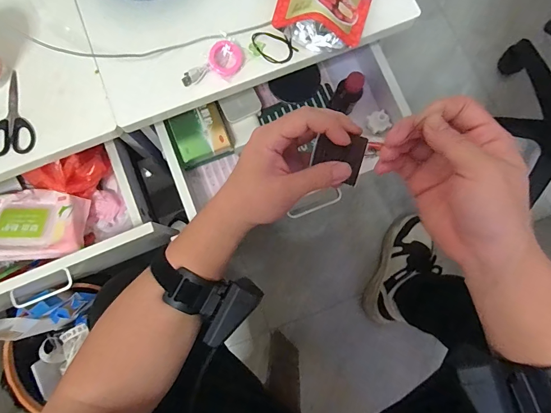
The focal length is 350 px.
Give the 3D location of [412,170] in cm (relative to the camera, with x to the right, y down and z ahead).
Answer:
(11.8, -3.1, 31.2)

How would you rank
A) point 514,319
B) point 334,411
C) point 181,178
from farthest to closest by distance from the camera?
point 334,411, point 181,178, point 514,319

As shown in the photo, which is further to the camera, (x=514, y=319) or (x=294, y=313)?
(x=294, y=313)

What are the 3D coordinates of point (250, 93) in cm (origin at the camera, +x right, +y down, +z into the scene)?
(-4.5, -19.7, 61.2)

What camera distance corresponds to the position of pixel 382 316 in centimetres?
87.1

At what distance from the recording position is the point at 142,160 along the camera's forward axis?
69.9 cm

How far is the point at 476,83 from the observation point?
102.0 centimetres

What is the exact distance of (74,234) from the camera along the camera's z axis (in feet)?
1.780

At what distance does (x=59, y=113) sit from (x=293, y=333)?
2.336ft

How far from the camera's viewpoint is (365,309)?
2.933ft

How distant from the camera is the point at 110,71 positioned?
498 millimetres

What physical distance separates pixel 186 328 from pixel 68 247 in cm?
31.2

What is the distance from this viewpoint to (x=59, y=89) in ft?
1.656

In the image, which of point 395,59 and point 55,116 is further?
point 395,59

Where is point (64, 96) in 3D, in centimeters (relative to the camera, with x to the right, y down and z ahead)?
(-31.3, -16.3, 50.5)

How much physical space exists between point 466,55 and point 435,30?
4.51 inches

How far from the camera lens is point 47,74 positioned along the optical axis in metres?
0.503

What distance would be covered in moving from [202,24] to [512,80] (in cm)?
84.3

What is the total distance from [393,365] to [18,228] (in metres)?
0.832

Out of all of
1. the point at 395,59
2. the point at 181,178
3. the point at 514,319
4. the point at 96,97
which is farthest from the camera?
the point at 395,59

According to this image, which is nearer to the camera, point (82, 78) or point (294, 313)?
point (82, 78)

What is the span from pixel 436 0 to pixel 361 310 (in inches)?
35.83

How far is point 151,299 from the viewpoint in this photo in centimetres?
32.4
